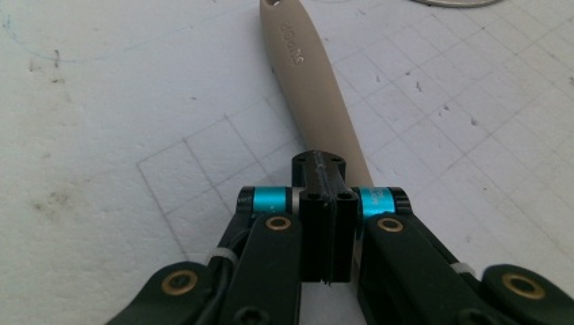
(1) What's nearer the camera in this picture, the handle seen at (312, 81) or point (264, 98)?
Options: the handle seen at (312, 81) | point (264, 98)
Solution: the handle seen at (312, 81)
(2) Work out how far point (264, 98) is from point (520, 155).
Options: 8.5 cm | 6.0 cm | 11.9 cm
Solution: 11.9 cm
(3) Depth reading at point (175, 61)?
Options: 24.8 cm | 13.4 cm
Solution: 13.4 cm
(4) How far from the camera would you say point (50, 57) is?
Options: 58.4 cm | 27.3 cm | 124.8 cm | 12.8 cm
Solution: 12.8 cm
